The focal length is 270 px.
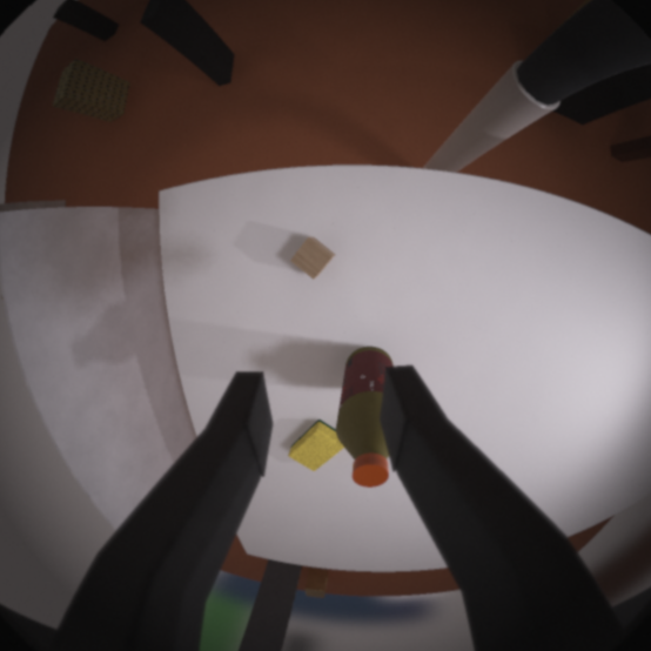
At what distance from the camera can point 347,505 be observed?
0.483 meters

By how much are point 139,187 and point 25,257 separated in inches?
55.83

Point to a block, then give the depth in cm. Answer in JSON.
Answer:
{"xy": [313, 257], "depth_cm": 30.5}

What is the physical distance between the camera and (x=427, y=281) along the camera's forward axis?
0.329 m

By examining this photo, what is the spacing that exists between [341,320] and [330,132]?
44.38 inches

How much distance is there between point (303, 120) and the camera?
1.035m

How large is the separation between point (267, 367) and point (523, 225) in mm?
427

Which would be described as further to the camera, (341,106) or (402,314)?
(341,106)

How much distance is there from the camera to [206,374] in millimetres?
421

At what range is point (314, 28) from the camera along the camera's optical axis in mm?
825

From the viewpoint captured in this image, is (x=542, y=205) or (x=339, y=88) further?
(x=339, y=88)

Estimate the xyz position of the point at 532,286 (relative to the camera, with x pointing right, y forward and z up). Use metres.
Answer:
(0.298, 0.306, 0.056)

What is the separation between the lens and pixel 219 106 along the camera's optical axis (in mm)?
1038

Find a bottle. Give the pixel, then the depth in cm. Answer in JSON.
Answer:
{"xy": [364, 415], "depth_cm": 23.0}

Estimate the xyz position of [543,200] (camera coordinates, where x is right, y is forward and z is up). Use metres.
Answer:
(0.308, 0.265, 0.177)

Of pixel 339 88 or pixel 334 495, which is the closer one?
pixel 334 495

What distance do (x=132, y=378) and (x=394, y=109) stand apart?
1.449 m

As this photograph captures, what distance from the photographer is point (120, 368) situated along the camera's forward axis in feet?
1.515

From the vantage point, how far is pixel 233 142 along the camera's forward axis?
1104mm

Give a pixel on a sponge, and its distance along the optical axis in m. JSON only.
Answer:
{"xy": [316, 445], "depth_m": 0.399}
